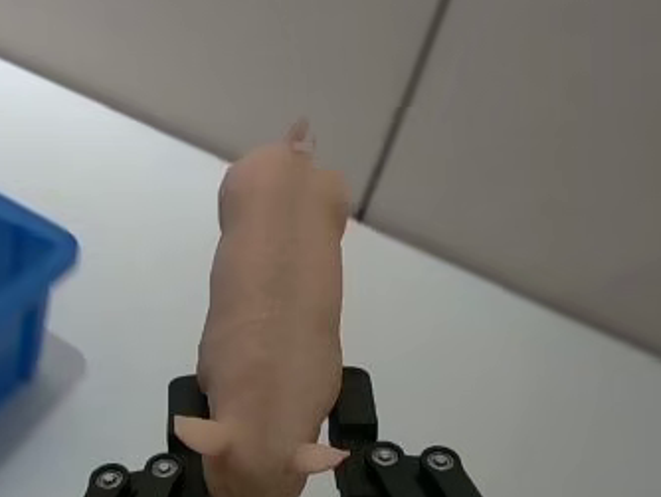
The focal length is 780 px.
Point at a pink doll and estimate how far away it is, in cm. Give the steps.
Location: (274, 301)
Endpoints: (200, 340), (341, 343)
Size in the image = sqrt((341 - 200)**2 + (343 - 340)**2) = 141 px
Actual size ~ 2.9 cm
Distance from the camera = focal length * actual size / size in the image = 780 * 2.9 / 141 = 16.0 cm
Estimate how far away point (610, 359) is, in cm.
47.7
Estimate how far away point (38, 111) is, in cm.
55.4
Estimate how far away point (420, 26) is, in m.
0.476
